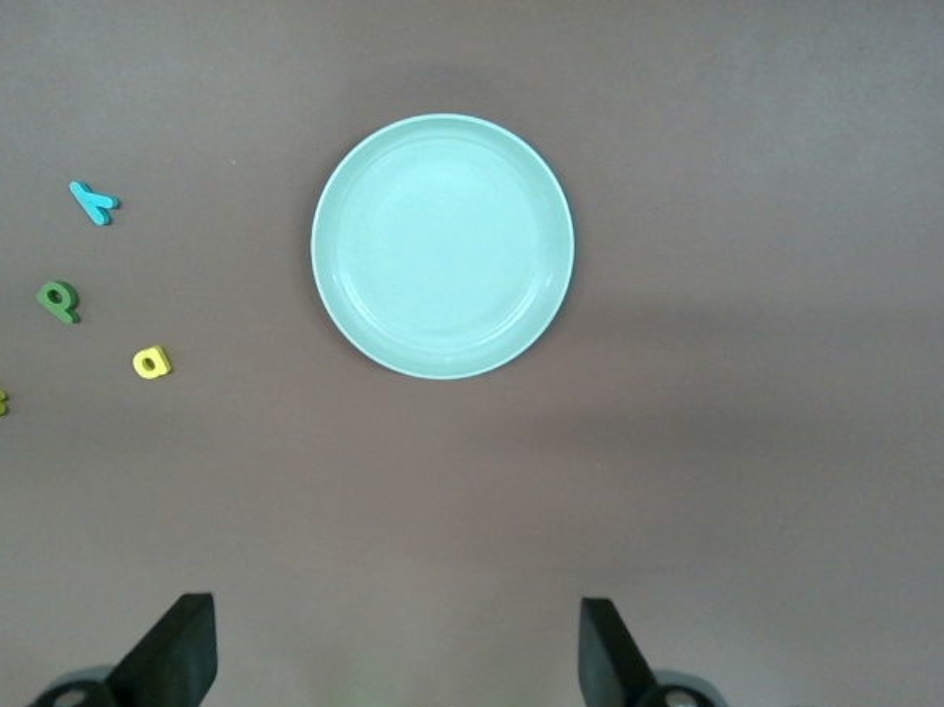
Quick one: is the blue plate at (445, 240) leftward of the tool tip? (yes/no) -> No
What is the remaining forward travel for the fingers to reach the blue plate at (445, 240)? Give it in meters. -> About 0.339 meters
